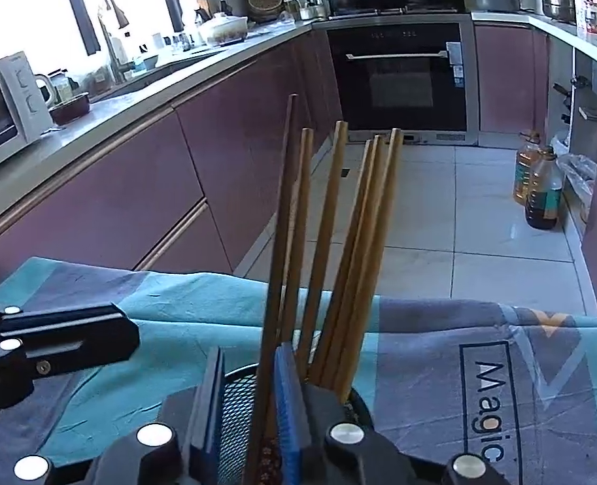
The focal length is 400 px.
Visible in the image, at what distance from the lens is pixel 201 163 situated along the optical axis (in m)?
1.16

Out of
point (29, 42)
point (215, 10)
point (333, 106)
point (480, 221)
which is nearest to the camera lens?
point (29, 42)

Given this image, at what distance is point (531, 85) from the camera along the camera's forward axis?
179.7 centimetres

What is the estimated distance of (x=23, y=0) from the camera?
1.09 metres

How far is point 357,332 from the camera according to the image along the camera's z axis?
0.15 m

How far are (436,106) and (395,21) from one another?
1.741 ft

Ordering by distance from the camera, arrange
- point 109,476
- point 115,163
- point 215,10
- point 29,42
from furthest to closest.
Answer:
point 215,10, point 29,42, point 115,163, point 109,476

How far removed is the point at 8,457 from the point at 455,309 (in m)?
0.38

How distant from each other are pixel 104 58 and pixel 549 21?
6.306ft

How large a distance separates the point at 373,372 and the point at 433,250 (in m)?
1.31

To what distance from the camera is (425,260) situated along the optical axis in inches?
56.56

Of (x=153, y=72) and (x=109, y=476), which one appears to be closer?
(x=109, y=476)

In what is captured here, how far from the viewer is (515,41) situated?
168.1 cm

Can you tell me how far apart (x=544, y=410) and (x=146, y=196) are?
93.6 centimetres

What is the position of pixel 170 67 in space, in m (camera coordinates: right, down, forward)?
(-0.519, -0.746, 1.519)

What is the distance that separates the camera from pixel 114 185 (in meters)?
0.83

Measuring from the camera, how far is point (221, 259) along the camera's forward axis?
1.30m

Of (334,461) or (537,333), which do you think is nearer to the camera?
(334,461)

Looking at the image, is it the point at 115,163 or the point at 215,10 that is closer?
the point at 115,163

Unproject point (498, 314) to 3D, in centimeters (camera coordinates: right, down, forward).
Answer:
(15.5, 5.2, 27.7)

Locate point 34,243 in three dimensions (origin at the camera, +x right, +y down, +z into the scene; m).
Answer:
(-0.493, -0.003, 0.639)

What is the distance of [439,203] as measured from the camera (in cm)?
173.5

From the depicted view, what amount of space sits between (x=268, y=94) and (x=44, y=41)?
979 mm
